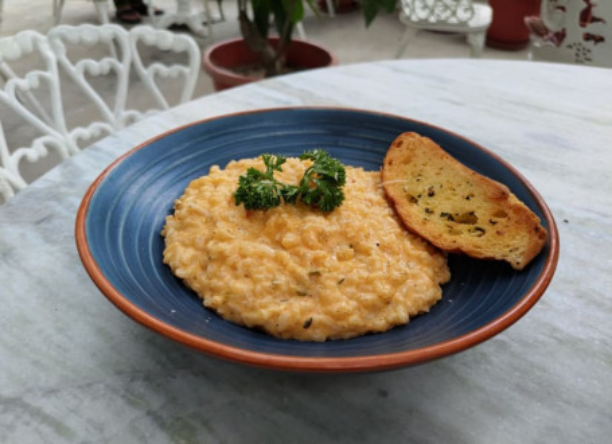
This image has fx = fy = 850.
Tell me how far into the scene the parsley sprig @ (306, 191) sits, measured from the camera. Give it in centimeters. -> 47.5 cm.
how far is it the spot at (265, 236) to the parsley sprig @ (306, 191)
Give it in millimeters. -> 35 mm.
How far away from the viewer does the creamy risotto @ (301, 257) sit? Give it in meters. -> 0.449 m.
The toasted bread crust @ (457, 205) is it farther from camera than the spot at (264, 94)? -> No.
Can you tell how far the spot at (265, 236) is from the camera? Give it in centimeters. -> 46.3 cm.
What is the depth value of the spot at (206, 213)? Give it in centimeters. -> 47.7 cm.
